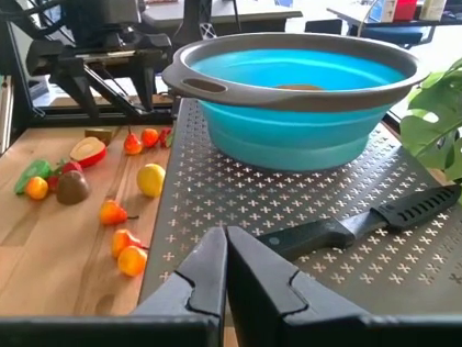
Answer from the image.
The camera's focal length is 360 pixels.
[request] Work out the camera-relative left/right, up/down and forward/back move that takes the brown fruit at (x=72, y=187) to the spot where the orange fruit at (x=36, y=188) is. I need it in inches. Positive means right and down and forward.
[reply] (-2.0, 0.1, 0.1)
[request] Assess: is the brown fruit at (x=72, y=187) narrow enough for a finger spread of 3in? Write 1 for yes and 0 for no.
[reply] 1
